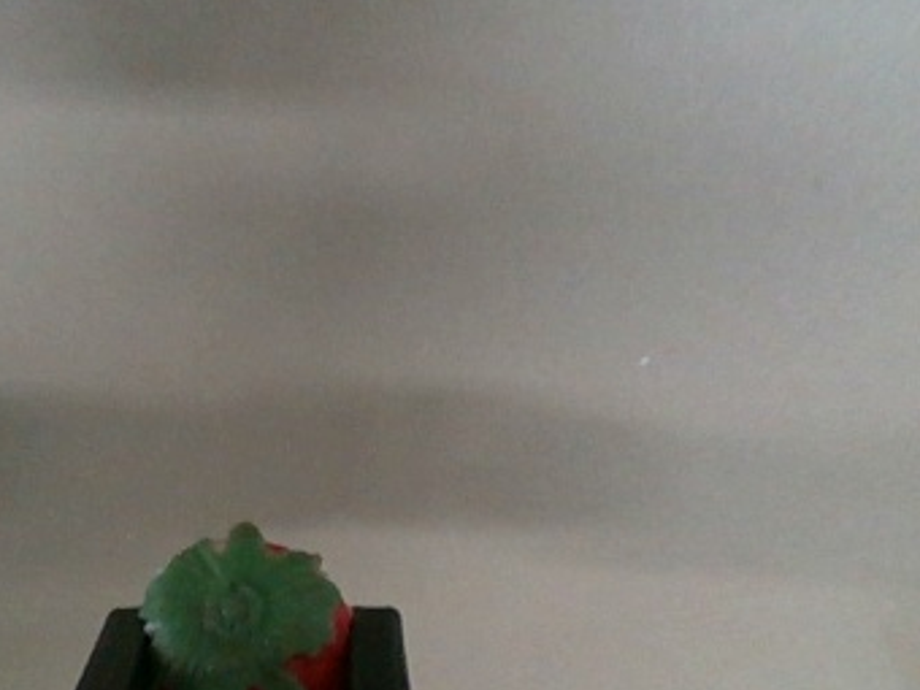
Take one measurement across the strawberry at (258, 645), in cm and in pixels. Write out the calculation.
Physical size: about 2.7 cm
Edge pixels: (158, 663), (350, 629)
Size in pixels = sqrt((350 - 158)^2 + (663 - 629)^2) = 195 px
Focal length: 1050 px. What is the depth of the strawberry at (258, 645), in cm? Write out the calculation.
Distance = focal length * physical size / size in pixels = 1050 * 2.7 / 195 = 14.5 cm
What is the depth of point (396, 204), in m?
0.194
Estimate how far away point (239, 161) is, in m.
0.194
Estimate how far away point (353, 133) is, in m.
0.189
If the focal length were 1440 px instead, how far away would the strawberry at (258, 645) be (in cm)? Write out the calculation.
Distance = focal length * physical size / size in pixels = 1440 * 2.7 / 195 = 19.9 cm
